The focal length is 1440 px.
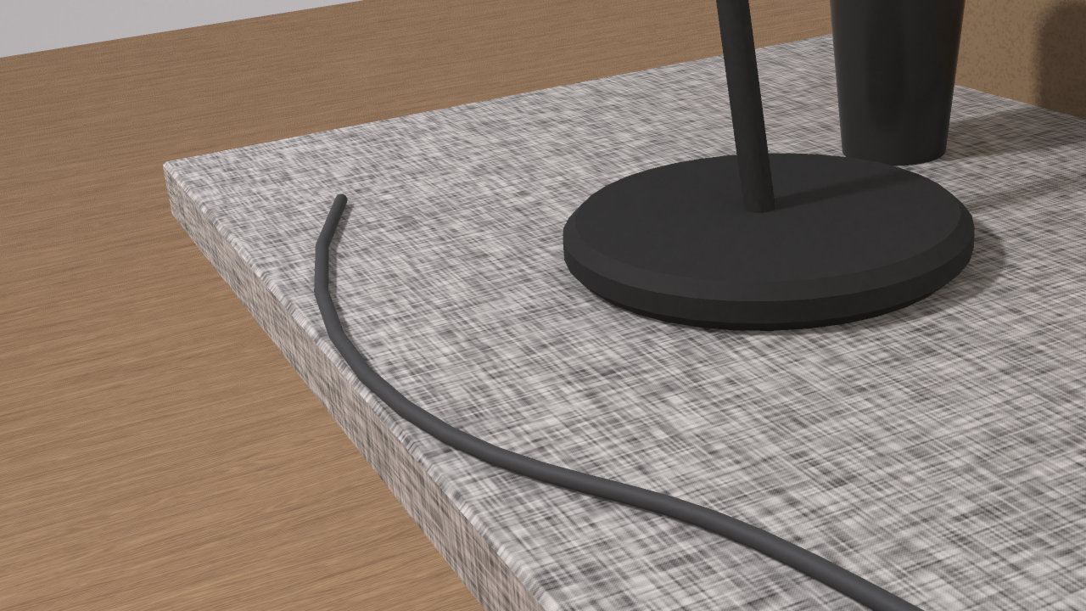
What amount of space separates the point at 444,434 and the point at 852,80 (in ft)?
0.977

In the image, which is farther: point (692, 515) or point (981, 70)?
point (981, 70)

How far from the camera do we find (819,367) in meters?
0.458

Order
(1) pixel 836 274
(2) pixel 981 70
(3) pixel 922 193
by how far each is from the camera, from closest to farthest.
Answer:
(1) pixel 836 274 → (3) pixel 922 193 → (2) pixel 981 70

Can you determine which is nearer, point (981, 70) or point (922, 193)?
point (922, 193)

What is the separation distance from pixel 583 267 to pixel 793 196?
0.095 metres

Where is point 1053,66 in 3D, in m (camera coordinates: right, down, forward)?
(0.246, -0.115, 0.692)

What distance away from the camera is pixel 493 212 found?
2.035ft

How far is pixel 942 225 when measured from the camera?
1.693ft

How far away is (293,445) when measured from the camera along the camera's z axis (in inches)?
77.70

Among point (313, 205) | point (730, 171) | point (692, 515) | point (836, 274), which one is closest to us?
point (692, 515)

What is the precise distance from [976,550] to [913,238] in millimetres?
173

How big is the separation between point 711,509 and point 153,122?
3476 mm

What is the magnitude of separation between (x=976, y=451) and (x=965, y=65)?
0.394 metres

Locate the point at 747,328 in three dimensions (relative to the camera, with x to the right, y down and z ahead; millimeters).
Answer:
(69, 8, 486)

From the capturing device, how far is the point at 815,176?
1.894ft

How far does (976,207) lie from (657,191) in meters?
0.130

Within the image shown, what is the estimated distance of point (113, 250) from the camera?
9.093ft

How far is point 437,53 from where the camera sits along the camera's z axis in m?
4.138

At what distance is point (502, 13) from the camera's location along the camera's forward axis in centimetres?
461.0

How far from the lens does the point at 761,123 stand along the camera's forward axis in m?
0.537

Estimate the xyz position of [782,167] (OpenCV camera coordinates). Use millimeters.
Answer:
(99, -57, 590)
